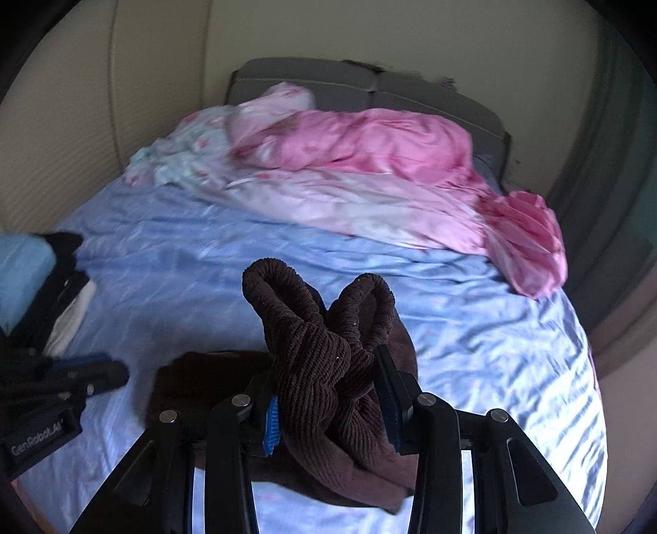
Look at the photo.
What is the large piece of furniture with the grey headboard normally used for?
Sleeping or resting on

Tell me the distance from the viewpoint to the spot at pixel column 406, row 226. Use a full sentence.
The spot at pixel column 406, row 226 has a depth from the camera of 49.0 cm.

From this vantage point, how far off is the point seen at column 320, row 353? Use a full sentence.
From the viewpoint of this photo, the point seen at column 320, row 353 is 10.5 cm away.

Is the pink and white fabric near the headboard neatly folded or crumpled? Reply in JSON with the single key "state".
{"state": "crumpled"}

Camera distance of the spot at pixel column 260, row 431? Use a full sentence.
The camera sees the spot at pixel column 260, row 431 at a depth of 7.0 cm.

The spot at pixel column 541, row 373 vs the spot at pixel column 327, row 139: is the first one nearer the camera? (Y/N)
Y.

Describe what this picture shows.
A black gripper is at a dark brown ribbed garment above a bed with a blue sheet, with crumpled pink and white fabric by the grey headboard and a pile of cloth items on the left.

